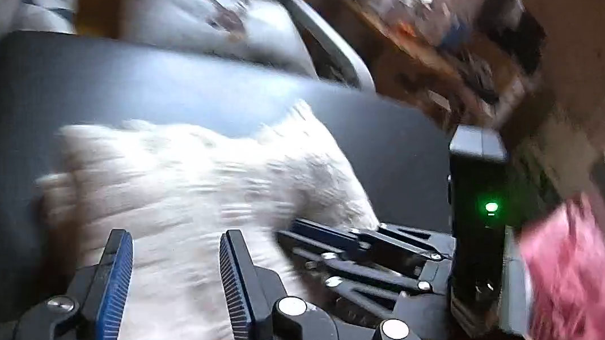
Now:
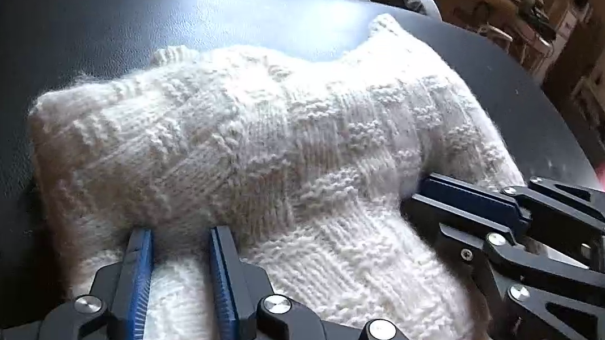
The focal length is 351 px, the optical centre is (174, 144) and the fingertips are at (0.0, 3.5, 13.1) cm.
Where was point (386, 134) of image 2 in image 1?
[271, 190]
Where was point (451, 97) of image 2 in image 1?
[327, 170]
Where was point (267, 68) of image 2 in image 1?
[200, 139]
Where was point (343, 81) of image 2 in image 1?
[249, 153]
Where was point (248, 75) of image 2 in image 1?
[186, 143]
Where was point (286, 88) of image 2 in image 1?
[209, 154]
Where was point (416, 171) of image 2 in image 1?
[287, 216]
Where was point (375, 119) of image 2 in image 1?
[266, 179]
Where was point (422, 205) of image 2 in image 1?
[285, 236]
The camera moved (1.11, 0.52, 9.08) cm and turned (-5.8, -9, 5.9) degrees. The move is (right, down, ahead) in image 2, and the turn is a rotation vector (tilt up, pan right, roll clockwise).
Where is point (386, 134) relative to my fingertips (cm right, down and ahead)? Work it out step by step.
Match in image 1: (271, 190)
Lens distortion: too large to triangulate
Estimated depth ≈ 12.9 cm
Right of the camera ≈ 9.0 cm
Down from the camera ≈ -0.4 cm
From the fingertips = (right, down, depth) - fingertips = (9.0, -0.4, 12.9) - (0.0, 3.5, 13.1) = (9.0, -3.9, -0.2) cm
Would closing now pinch that exact spot? no
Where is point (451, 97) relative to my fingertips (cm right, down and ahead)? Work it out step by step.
Match in image 1: (327, 170)
Lens distortion: too large to triangulate
Estimated depth ≈ 14.1 cm
Right of the camera ≈ 14.6 cm
Down from the camera ≈ -2.5 cm
From the fingertips = (right, down, depth) - fingertips = (14.6, -2.5, 14.1) - (0.0, 3.5, 13.1) = (14.6, -6.0, 1.0) cm
Would closing now pinch that exact spot? no
